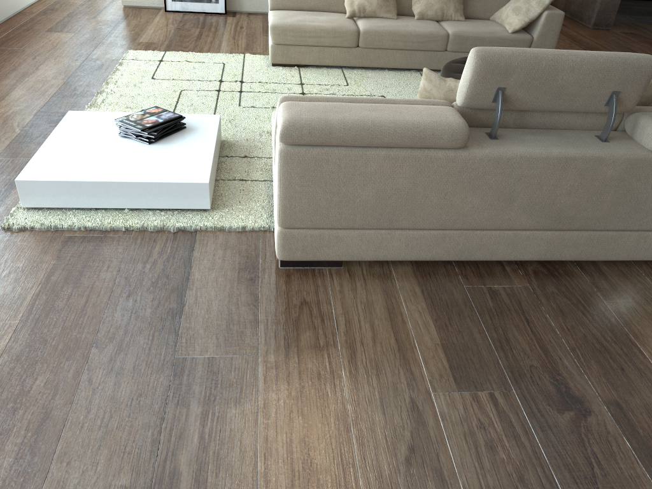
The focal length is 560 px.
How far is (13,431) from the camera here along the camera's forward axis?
5.69ft

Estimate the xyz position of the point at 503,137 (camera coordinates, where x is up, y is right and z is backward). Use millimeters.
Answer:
(455, 756, -2407)

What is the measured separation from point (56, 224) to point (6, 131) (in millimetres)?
1290

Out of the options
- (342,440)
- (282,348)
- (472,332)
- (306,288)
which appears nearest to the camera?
(342,440)

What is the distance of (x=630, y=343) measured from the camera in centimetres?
225

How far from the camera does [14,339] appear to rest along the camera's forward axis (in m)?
2.06

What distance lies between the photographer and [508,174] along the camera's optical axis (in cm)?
234

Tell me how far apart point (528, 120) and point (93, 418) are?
82.5 inches

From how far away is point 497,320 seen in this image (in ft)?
7.61

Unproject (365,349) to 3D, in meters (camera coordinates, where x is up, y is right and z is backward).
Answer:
(-0.40, 0.15, -2.13)

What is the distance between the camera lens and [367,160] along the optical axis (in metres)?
2.24

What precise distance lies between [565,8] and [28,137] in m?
7.25

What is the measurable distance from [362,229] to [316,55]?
2.95 metres

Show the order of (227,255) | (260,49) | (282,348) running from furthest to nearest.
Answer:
(260,49) → (227,255) → (282,348)

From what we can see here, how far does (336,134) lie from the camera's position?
2.17 m

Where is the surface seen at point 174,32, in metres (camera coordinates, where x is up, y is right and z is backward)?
(2.17, -1.55, -5.77)

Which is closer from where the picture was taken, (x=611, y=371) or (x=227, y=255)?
(x=611, y=371)

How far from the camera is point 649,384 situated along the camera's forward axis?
207 centimetres

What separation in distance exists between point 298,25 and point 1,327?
11.7 feet

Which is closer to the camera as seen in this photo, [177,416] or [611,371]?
[177,416]

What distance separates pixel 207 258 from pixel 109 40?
3776 millimetres

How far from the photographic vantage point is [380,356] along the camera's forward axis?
2.10 meters
